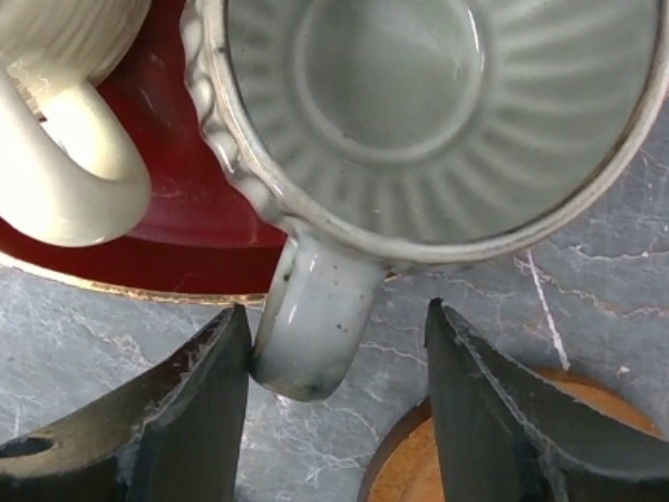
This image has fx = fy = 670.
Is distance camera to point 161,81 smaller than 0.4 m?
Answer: yes
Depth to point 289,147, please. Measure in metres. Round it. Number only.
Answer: 0.12
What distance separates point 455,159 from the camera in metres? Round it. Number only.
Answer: 0.13
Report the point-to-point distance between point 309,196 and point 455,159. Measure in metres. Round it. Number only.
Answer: 0.03
